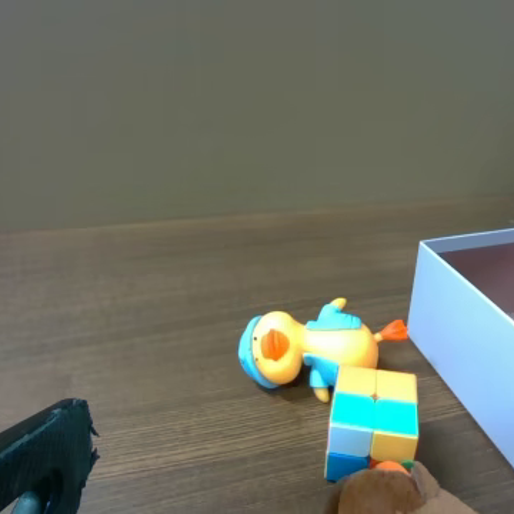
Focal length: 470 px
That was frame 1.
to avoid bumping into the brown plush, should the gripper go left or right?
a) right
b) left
b)
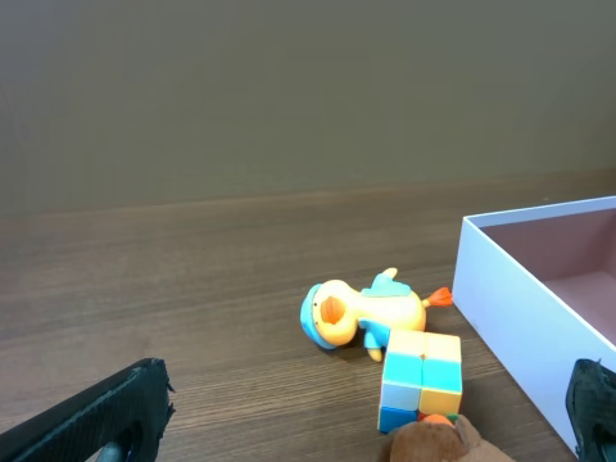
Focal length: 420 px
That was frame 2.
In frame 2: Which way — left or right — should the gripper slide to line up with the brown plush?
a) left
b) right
b)
